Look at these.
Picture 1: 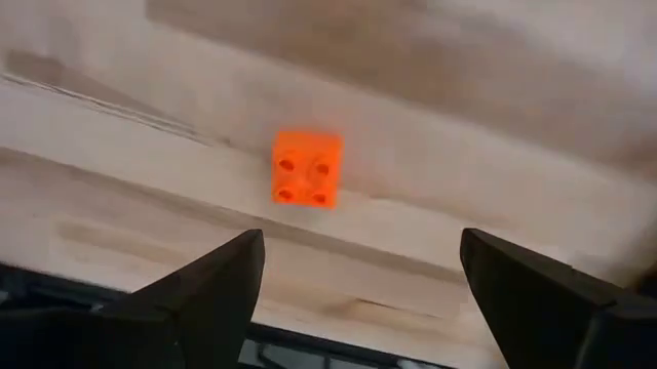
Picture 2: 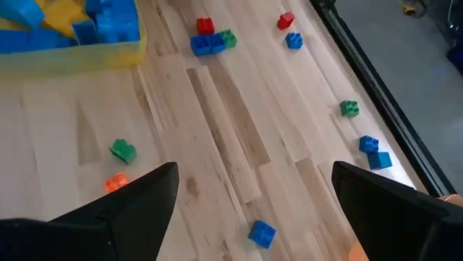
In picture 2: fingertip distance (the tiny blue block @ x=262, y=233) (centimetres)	29.7
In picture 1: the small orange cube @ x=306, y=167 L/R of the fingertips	left
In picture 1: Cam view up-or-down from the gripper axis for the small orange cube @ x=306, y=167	up
